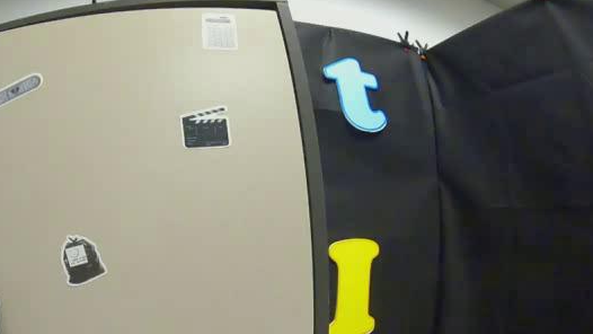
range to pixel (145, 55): 31.7cm
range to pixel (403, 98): 126.9cm
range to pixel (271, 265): 30.1cm
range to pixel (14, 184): 25.5cm
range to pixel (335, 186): 107.7cm
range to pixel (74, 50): 30.0cm
